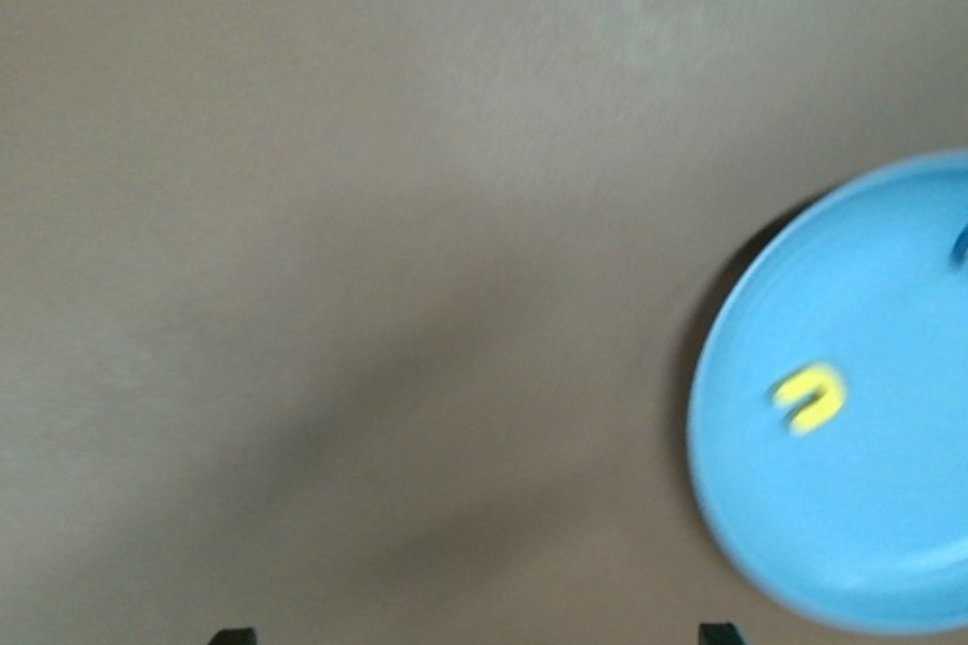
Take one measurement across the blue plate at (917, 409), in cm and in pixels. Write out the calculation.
True span ~ 19.7 cm
Edge pixels: (915, 160), (915, 630)
Apparent span = 630 - 160 = 470 px
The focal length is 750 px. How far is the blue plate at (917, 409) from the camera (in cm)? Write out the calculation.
Depth = focal length * true span / apparent span = 750 * 19.7 / 470 = 31.4 cm
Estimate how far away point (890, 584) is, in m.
0.329
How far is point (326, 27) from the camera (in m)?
0.279
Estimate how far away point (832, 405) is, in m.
0.312
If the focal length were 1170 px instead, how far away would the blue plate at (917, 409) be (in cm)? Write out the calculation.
Depth = focal length * true span / apparent span = 1170 * 19.7 / 470 = 49.0 cm
